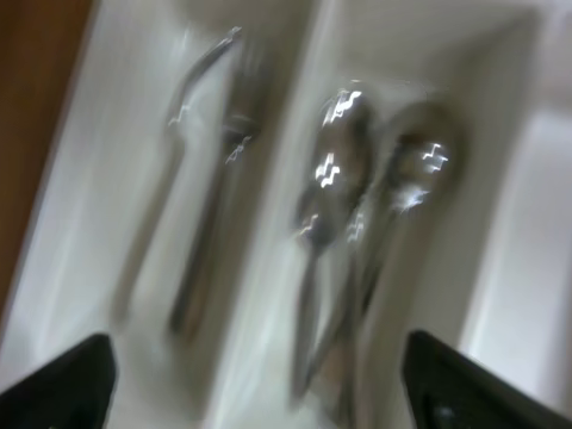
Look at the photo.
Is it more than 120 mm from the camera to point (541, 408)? No.
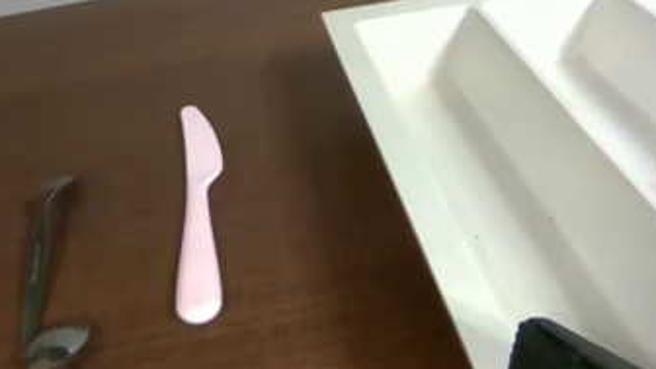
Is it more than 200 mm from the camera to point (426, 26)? Yes.
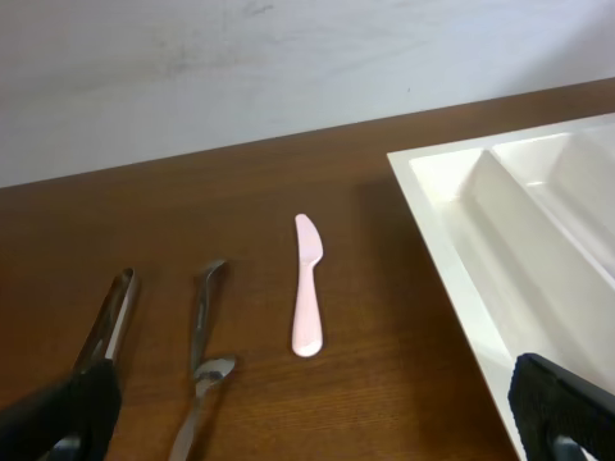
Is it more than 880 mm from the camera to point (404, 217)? No.
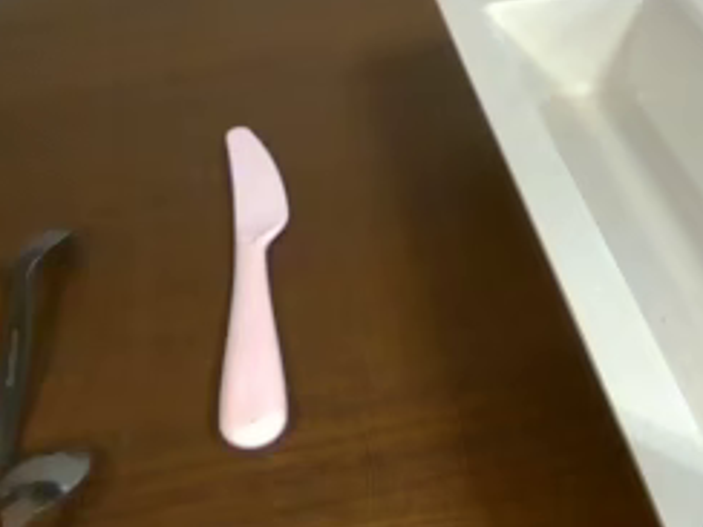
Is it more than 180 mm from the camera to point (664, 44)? Yes.
